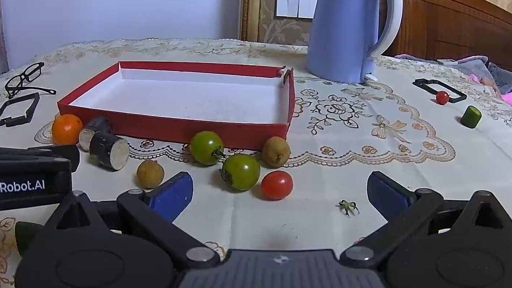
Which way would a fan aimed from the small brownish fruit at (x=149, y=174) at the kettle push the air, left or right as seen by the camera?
right
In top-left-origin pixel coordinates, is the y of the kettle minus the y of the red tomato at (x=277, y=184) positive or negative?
negative
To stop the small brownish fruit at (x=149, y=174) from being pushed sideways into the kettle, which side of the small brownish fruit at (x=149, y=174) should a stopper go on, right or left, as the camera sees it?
right
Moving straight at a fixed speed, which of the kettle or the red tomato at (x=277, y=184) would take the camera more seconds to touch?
the kettle
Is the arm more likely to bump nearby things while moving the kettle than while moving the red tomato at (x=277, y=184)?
yes
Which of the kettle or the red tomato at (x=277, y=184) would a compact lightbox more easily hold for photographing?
the red tomato
